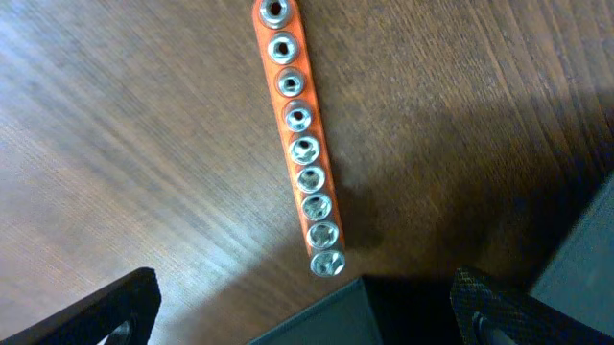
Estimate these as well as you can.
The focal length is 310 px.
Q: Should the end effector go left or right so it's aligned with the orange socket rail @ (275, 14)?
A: Left.
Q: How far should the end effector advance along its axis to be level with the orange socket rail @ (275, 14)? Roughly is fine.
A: 6 centimeters.
